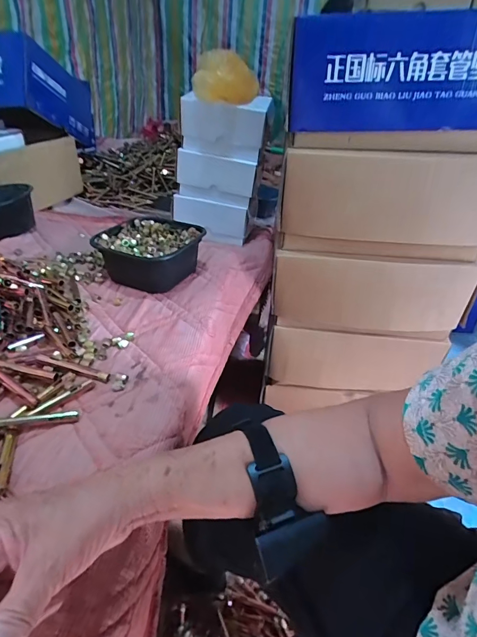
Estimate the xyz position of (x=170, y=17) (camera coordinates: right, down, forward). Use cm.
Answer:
(-35.7, -158.6, 197.0)

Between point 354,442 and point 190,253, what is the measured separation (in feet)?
1.469

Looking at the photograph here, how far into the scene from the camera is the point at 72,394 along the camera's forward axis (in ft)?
1.448

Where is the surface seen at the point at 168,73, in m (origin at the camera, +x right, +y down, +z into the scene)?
(-0.403, -1.403, 2.140)

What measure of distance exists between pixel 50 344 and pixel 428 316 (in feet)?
2.214

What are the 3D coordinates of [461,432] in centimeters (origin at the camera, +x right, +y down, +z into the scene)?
(15.4, 7.9, 25.8)

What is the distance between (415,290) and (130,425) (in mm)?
573

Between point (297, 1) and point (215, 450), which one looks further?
point (297, 1)

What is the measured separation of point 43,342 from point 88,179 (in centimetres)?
73.2

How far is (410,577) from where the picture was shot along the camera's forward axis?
33.7 centimetres

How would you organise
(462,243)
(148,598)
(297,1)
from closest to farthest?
(148,598), (462,243), (297,1)

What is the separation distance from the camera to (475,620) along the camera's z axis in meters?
0.238

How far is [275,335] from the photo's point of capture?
2.707ft

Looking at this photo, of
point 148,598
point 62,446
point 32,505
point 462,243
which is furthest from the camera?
point 462,243

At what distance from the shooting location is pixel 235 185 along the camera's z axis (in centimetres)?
80.4

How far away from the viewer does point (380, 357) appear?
83.6 cm

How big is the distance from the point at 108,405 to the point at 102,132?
1712 mm

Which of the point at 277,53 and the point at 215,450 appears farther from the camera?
the point at 277,53

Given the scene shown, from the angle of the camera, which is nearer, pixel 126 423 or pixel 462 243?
pixel 126 423

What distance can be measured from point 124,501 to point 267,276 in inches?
22.83

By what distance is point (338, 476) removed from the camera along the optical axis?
12.64 inches

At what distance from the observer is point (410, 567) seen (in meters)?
0.340

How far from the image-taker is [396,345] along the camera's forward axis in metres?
0.814
